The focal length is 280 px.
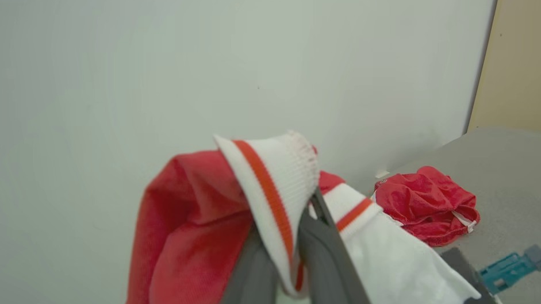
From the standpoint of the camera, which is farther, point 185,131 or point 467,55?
point 467,55

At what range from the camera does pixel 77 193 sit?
0.54 metres

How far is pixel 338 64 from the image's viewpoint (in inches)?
33.20

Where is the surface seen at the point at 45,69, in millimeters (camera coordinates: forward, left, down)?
(470, 372, -136)

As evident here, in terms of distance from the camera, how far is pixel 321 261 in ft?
0.23

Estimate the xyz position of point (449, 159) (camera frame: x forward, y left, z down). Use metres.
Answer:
(0.791, -0.531, 0.022)

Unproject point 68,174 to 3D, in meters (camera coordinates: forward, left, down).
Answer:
(0.527, 0.376, 0.043)

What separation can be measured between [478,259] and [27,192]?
80.4cm

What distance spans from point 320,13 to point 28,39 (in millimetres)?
633

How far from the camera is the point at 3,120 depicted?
455 mm

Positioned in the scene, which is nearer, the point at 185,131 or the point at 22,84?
the point at 22,84

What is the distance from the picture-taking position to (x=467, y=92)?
4.719 ft

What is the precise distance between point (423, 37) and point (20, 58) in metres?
1.18

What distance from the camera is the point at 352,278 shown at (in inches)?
2.55

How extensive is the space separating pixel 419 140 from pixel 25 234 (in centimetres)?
140.8

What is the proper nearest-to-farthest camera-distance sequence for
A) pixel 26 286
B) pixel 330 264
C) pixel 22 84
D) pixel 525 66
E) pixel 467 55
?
1. pixel 330 264
2. pixel 22 84
3. pixel 26 286
4. pixel 525 66
5. pixel 467 55

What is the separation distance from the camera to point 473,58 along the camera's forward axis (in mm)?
1360

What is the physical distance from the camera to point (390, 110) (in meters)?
1.07

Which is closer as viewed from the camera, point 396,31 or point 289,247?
point 289,247

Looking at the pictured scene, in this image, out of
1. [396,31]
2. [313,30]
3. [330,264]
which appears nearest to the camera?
[330,264]

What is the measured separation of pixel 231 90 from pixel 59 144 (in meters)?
0.35

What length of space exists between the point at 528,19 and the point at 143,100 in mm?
1488

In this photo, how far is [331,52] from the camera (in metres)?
0.81
